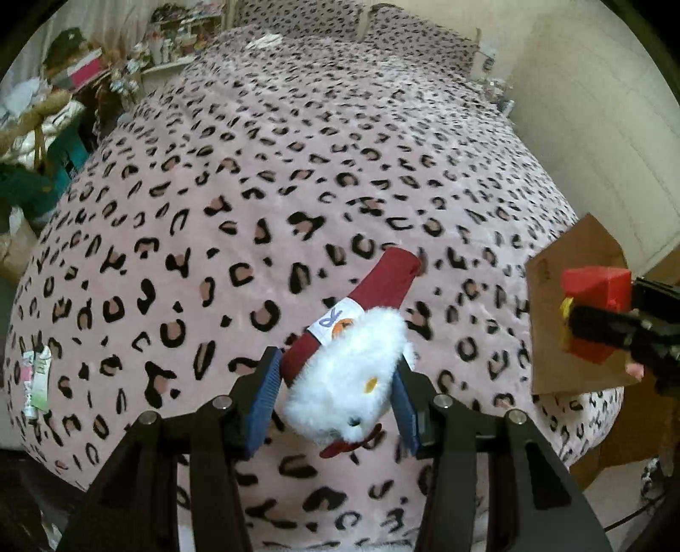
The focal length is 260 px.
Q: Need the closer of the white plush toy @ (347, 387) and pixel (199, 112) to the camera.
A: the white plush toy @ (347, 387)
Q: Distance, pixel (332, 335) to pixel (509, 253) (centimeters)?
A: 40.9 cm
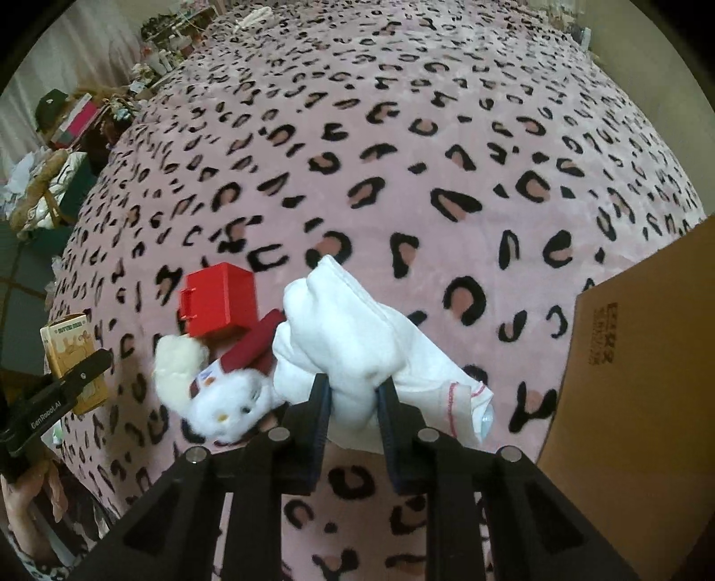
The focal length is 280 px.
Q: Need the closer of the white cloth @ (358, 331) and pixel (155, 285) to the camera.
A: the white cloth @ (358, 331)
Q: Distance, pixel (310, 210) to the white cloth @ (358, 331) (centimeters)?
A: 15.0 cm
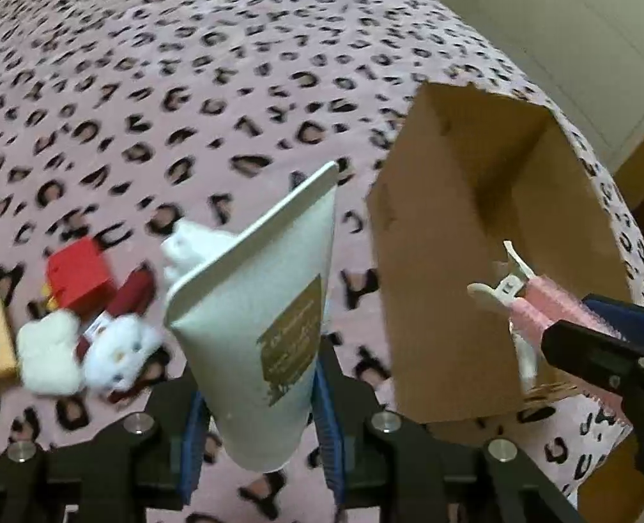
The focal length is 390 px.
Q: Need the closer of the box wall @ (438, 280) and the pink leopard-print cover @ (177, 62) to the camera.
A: the box wall
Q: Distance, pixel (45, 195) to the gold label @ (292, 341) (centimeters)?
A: 40.5 cm
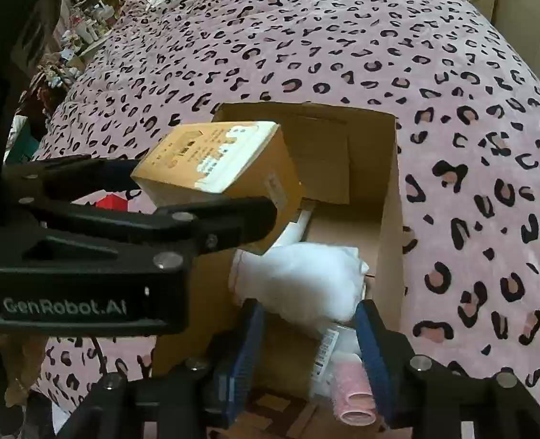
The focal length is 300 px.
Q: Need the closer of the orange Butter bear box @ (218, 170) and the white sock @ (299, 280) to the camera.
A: the orange Butter bear box
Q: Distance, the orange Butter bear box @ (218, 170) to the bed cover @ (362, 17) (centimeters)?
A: 64.2 cm
